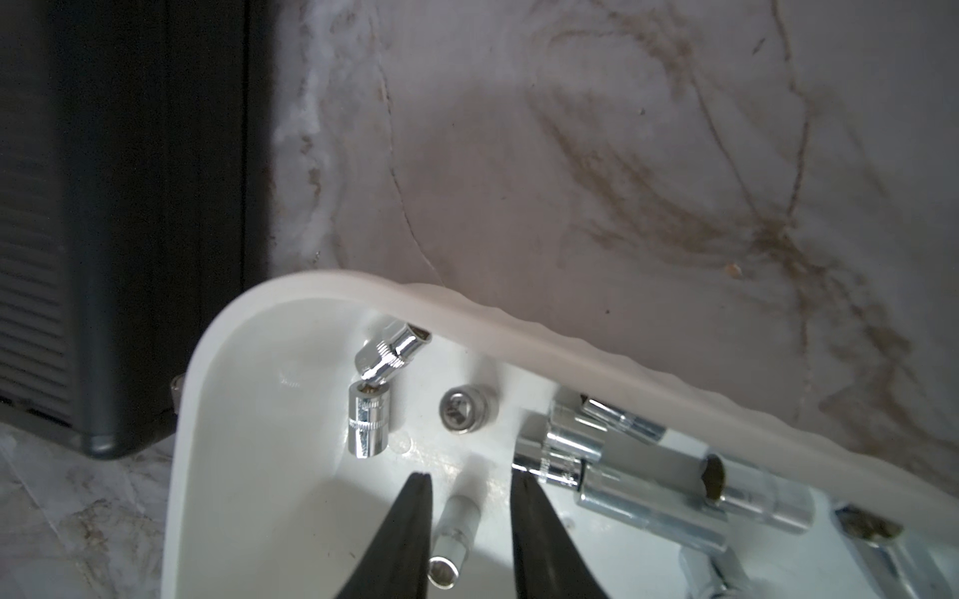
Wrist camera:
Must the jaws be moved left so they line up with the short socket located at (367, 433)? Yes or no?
Yes
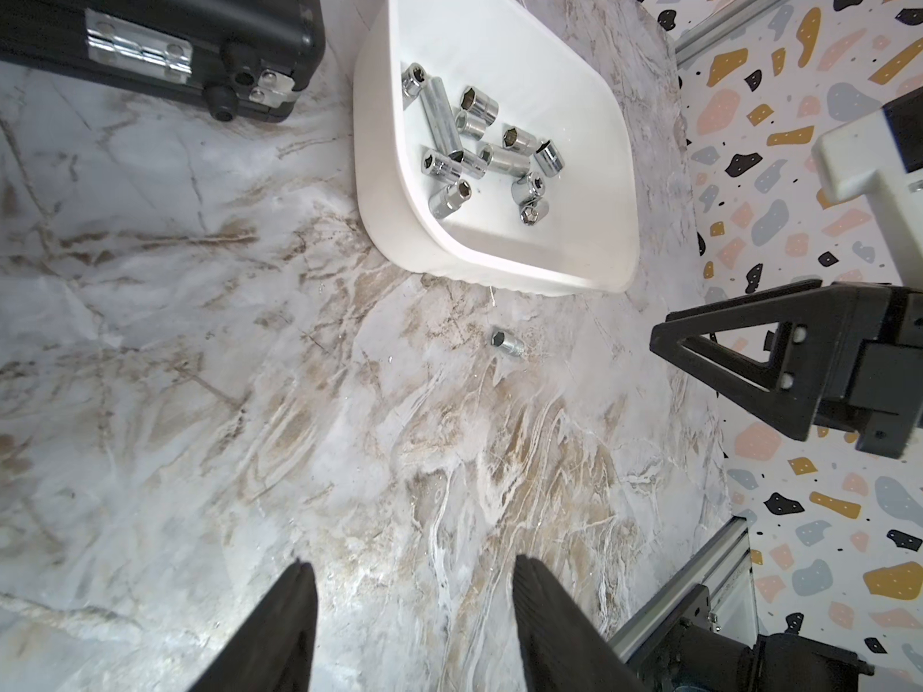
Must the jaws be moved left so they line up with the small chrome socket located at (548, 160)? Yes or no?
No
